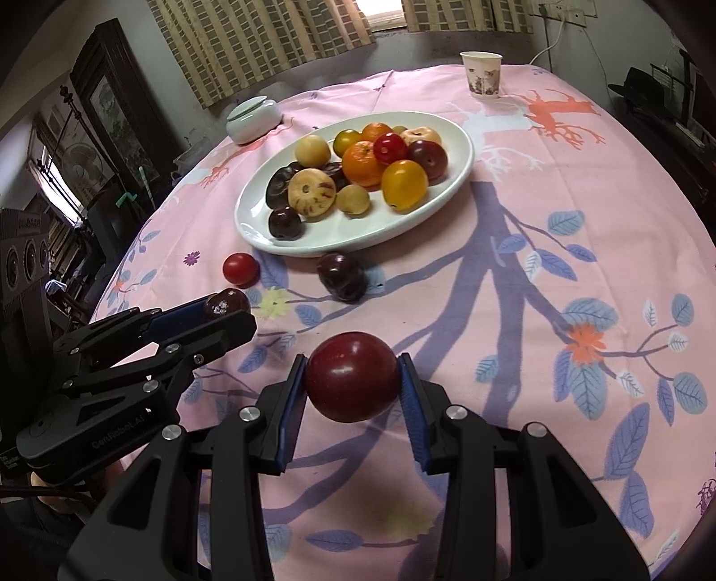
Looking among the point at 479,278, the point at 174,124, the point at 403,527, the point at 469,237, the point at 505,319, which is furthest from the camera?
the point at 174,124

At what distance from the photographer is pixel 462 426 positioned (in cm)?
7.0

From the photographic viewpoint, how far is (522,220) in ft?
0.61

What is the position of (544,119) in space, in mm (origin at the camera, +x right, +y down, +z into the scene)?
(259, -236, 252)

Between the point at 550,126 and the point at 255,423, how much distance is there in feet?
1.36

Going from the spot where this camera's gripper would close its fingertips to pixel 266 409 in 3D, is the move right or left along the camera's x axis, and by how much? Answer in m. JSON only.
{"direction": "left", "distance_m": 0.031}

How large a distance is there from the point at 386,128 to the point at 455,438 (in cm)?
28.6

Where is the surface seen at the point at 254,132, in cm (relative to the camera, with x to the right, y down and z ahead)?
(-22.8, -36.4, 52.2)

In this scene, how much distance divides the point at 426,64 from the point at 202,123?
4.088ft

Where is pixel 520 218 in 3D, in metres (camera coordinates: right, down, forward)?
(0.134, -0.060, 0.189)

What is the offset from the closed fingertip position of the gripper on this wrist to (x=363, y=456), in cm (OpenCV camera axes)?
(0.4, 5.4, 0.3)

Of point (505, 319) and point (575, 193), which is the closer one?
point (505, 319)

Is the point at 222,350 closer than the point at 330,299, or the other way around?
the point at 222,350

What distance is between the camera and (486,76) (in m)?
0.31

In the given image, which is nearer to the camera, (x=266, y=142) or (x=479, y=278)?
(x=479, y=278)

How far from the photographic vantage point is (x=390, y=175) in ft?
0.68

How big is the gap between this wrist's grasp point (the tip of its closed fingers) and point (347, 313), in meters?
0.07

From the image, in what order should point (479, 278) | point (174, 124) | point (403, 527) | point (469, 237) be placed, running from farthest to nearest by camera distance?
point (174, 124)
point (469, 237)
point (479, 278)
point (403, 527)

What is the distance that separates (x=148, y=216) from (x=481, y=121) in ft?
6.59

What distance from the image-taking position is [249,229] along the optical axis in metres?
0.25

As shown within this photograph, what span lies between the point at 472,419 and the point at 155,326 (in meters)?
0.17

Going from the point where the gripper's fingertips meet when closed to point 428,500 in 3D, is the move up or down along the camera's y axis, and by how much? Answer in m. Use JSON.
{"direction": "down", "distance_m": 0.070}

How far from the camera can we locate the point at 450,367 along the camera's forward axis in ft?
0.48

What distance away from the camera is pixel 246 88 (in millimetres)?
1017

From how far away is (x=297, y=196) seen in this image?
9.37 inches

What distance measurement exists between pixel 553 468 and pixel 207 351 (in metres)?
0.14

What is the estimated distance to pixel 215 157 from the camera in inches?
21.83
